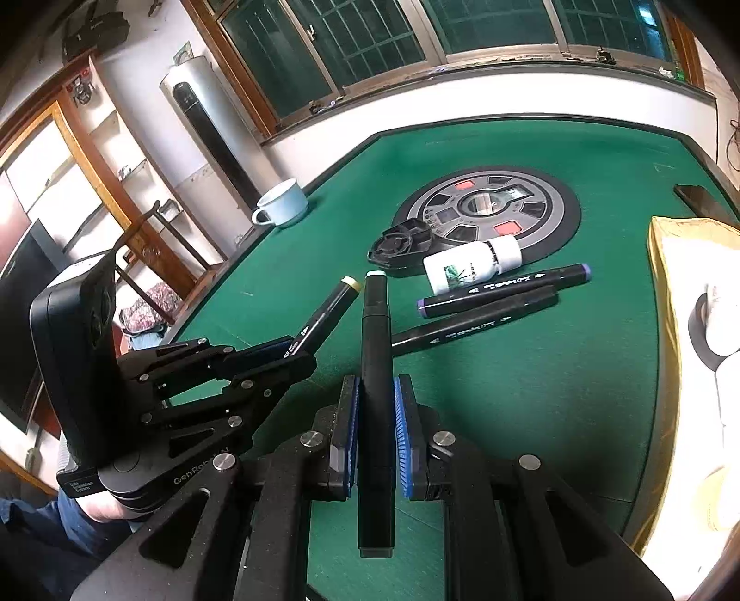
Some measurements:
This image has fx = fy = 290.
The spot at pixel column 279, row 132 and the spot at pixel column 162, row 253 differ in depth, and the closer of them is the spot at pixel column 162, row 253.
In camera coordinates, the spot at pixel column 314, row 536 has a depth of 14.3 centimeters.
As the crow flies, the spot at pixel column 279, row 132 to the spot at pixel column 455, row 176 is 174.0 centimeters.
Measured from the camera, the spot at pixel column 181, row 377 is 14.8 centimeters away.
Comparing the spot at pixel column 194, row 458 and the spot at pixel column 455, row 176, the smaller distance from the camera belongs to the spot at pixel column 194, row 458.
The z-distance from the camera to the spot at pixel column 348, row 270 is 31.8 centimeters.
Measured in 3D, the distance from the spot at pixel column 314, row 536 to the spot at pixel column 162, row 253 is 150.5 centimeters.
